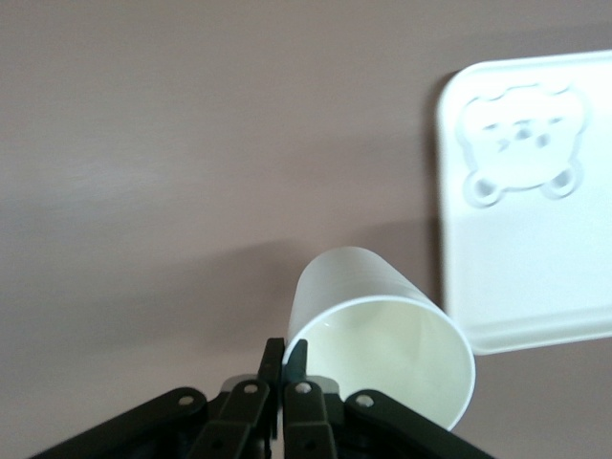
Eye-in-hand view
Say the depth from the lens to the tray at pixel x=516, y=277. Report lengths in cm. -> 29.1cm
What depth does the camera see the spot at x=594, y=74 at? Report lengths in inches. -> 10.6in
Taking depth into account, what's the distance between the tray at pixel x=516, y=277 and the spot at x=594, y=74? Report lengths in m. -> 0.159m
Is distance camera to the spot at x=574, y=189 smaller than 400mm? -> yes
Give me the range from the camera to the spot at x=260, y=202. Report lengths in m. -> 0.269m
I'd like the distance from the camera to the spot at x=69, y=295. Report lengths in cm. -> 27.0cm
